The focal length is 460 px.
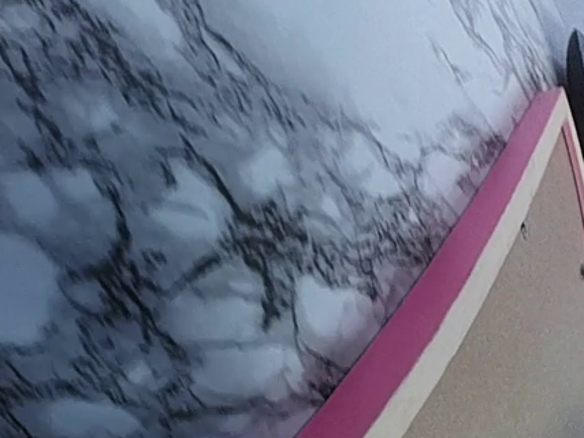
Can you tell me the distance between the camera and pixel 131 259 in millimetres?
89

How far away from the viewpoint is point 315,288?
0.123 metres

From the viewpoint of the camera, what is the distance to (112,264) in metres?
0.087

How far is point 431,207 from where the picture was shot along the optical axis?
6.49 inches

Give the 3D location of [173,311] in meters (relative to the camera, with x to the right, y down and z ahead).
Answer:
(-0.025, 0.020, 0.095)

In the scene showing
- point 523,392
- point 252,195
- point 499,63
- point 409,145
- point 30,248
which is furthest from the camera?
point 499,63

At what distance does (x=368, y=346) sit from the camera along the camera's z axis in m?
0.136

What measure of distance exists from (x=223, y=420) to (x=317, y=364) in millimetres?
32

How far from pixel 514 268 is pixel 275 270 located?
135mm

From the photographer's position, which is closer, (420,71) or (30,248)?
(30,248)

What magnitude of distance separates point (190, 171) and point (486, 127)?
0.161 metres

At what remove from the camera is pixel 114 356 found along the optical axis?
8.5 centimetres

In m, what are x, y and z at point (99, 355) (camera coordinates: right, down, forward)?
(-0.038, 0.027, 0.083)

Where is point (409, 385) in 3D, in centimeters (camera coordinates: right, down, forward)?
(3.4, 4.6, 12.2)

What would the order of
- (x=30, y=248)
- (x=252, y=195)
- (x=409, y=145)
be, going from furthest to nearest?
(x=409, y=145) → (x=252, y=195) → (x=30, y=248)

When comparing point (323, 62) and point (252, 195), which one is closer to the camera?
point (252, 195)

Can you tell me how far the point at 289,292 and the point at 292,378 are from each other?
0.89 inches

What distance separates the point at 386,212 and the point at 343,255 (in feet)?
0.082

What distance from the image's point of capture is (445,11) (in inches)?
7.62

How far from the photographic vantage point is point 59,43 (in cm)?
8.2

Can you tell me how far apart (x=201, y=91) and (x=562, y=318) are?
0.261 meters

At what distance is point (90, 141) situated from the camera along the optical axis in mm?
86

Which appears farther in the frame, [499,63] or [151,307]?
[499,63]
